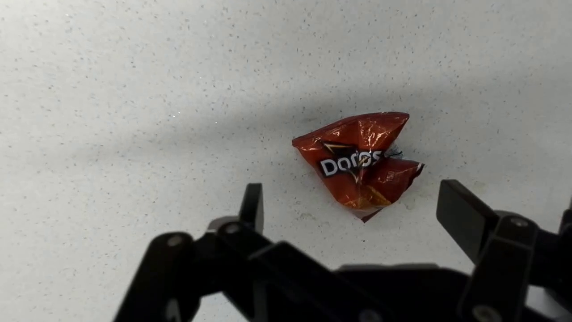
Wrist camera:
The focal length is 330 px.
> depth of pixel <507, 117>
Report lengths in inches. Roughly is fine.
16 inches
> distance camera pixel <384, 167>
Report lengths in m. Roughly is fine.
0.34 metres
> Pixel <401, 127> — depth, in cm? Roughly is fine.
36 centimetres
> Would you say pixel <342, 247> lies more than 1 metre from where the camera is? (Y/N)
N
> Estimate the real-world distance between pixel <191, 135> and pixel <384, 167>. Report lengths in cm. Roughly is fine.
21 centimetres
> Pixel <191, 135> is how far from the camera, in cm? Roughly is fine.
37 centimetres
